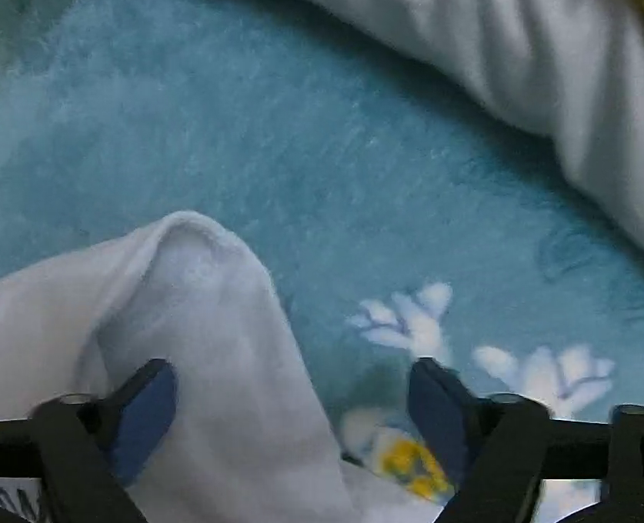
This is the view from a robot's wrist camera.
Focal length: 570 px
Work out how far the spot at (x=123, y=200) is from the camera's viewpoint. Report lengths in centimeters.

Somewhere near 19.8 centimeters.

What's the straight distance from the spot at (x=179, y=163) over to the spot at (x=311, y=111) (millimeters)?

~51 millimeters

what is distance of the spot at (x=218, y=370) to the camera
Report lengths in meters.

Somewhere near 0.152 meters.

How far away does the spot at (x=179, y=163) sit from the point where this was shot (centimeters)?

That's 20.1 centimeters.

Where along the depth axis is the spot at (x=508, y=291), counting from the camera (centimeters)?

18.6 centimeters from the camera.

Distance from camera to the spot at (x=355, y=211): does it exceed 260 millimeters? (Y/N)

N

